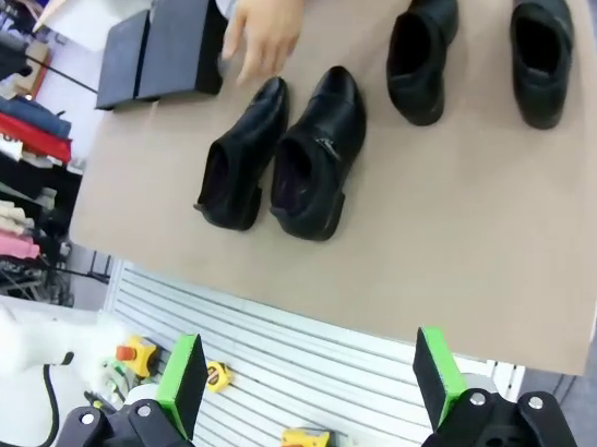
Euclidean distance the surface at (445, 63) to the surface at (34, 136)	183.1 centimetres.
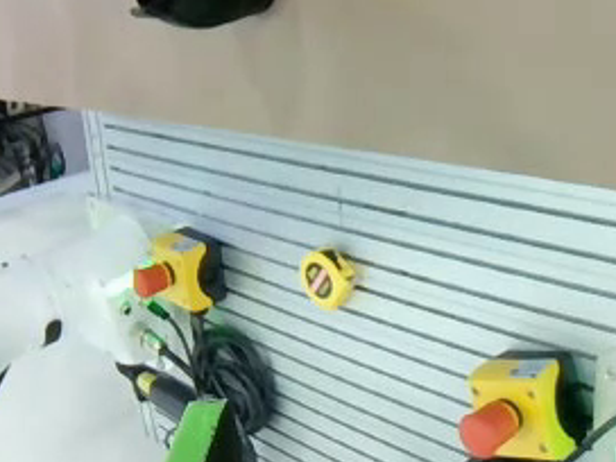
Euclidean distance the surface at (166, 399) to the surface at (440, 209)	61.8 centimetres.
